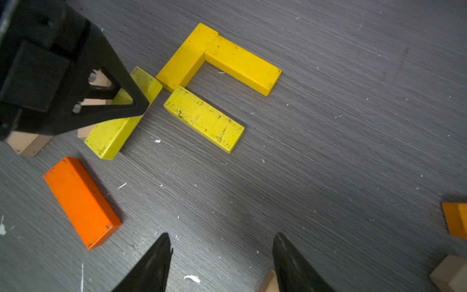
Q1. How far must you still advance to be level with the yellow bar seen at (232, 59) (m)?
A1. Moving straight along its axis, the tool tip reaches the level of the yellow bar seen at (232, 59) after 0.155 meters.

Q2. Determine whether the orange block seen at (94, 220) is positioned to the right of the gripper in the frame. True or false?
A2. false

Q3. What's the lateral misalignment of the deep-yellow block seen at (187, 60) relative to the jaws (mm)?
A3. The side offset from the fingertips to the deep-yellow block seen at (187, 60) works out to 49 millimeters to the left.

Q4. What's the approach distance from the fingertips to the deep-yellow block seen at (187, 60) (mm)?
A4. In the gripper's forward direction, the gap from the tips to the deep-yellow block seen at (187, 60) measures 157 millimeters.

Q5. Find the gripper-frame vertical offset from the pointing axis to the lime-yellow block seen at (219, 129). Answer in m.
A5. The up/down move of the end effector in its own frame that lines it up with the lime-yellow block seen at (219, 129) is 0.027 meters up.

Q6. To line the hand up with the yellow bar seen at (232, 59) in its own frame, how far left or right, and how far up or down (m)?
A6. To line the gripper up with the yellow bar seen at (232, 59) in its own frame, it should move 0.006 meters to the right and 0.089 meters up.

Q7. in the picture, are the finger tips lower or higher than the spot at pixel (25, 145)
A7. In the picture, the finger tips appear lower than the spot at pixel (25, 145).

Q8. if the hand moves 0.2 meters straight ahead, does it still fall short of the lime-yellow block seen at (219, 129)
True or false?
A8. false

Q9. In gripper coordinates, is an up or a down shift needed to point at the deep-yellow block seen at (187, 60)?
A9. For pointing at the deep-yellow block seen at (187, 60), the required vertical shift in the gripper frame is up.

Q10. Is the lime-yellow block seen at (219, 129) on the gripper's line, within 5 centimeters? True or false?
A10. true

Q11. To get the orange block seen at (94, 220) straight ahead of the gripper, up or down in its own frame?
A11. For pointing at the orange block seen at (94, 220), the required vertical shift in the gripper's frame is down.

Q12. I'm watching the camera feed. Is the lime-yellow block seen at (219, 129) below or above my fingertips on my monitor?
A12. The lime-yellow block seen at (219, 129) appears above the fingertips in the picture.

